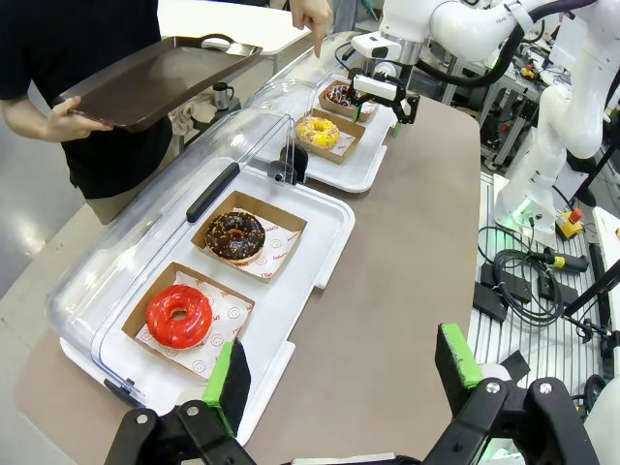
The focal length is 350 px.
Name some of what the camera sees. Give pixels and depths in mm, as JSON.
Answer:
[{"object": "table", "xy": [387, 290], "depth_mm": 552}, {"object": "chocolate donut", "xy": [233, 234], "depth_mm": 534}, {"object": "red donut", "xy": [180, 316], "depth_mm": 447}]

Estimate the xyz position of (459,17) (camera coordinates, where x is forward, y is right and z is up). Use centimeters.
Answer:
(47.0, 25.2, 36.9)

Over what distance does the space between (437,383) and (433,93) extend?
280.3cm

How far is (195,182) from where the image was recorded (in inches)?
14.88

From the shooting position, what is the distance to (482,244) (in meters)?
0.848

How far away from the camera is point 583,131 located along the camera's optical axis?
0.601 m

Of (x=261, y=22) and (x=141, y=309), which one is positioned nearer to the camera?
(x=141, y=309)

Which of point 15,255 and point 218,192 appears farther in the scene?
point 15,255

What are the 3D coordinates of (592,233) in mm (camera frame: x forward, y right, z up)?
(2122, 2225, 30)

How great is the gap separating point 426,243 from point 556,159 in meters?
0.504

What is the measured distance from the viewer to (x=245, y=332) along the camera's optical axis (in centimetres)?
46.7

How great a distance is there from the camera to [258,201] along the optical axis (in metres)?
0.584

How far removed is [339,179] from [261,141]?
0.270 meters

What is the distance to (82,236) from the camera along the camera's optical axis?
1.578m

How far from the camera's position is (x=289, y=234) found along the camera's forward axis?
579mm

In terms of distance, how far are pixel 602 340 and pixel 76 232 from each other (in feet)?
7.397

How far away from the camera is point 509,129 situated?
7.355 ft

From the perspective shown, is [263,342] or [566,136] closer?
[263,342]
